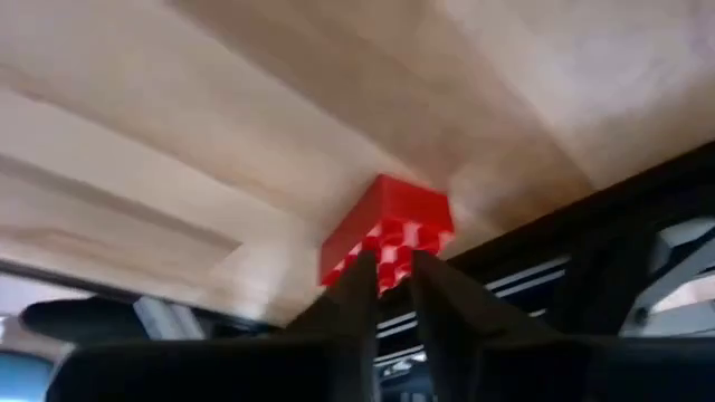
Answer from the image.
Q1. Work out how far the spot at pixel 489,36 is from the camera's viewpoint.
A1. About 0.096 metres.

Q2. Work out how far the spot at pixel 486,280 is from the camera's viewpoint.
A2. About 0.164 metres.

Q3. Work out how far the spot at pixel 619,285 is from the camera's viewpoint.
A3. About 0.130 metres.

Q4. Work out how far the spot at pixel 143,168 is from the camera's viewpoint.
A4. About 0.134 metres.

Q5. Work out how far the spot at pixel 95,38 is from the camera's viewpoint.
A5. About 0.093 metres.

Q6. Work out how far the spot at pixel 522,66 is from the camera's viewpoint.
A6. About 0.104 metres.

